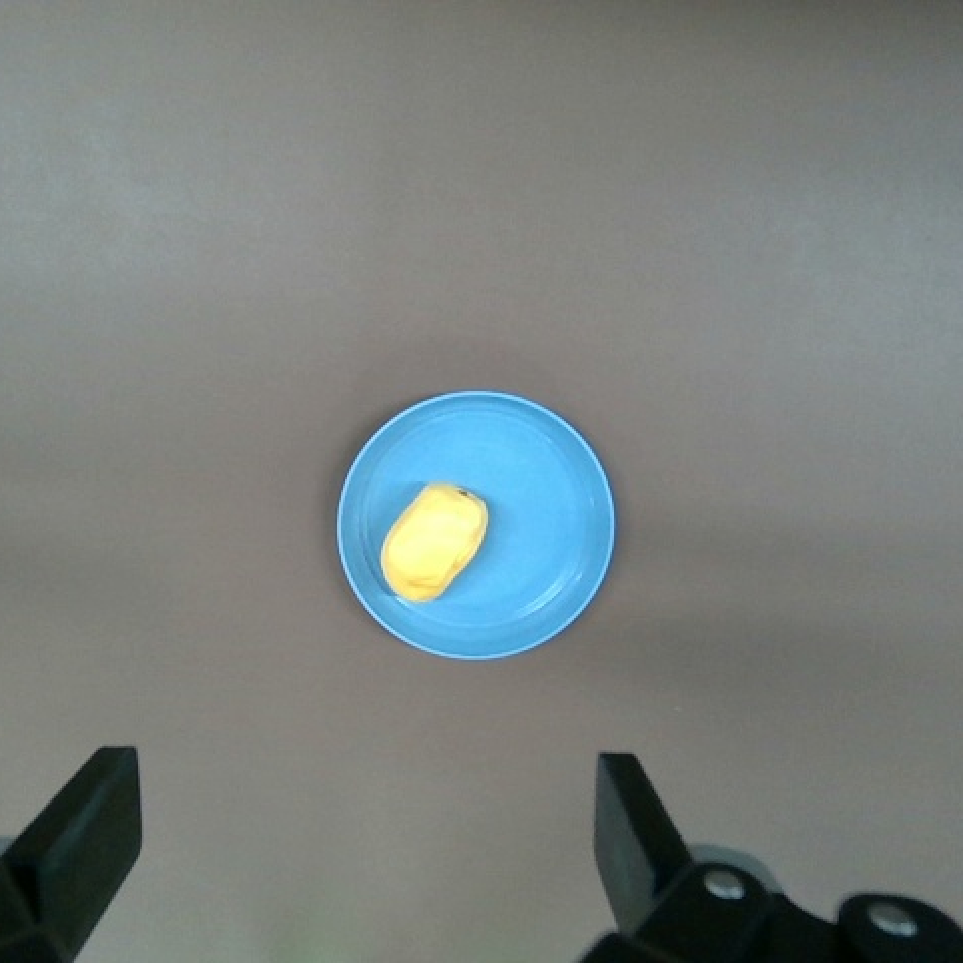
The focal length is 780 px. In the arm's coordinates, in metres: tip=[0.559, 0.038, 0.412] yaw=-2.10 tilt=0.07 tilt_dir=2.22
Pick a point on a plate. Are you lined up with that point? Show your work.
Plate: pixel (550, 560)
Spot straight below the gripper: (420, 466)
Offset right in the image: about 0.096 m
Offset up in the image: about -0.071 m
Image right, in the arm's axes = (cos(yaw), sin(yaw)) = (cos(-2.10), sin(-2.10)) = (-0.505, -0.863)
Image up, in the arm's axes = (-sin(yaw), cos(yaw)) = (0.863, -0.505)
Move = offset right * image right + offset up * image up = 0.096 * (-0.505, -0.863) + (-0.071) * (0.863, -0.505) = (-0.110, -0.047) m
Target = tip + move = (0.559, 0.038) + (-0.110, -0.047) = (0.449, -0.009) m
Distance to move = sqrt((-0.110)^2 + (-0.047)^2) = 0.120 m
Lined up (within 0.02 m)? 0.120 >= 0.02, so no
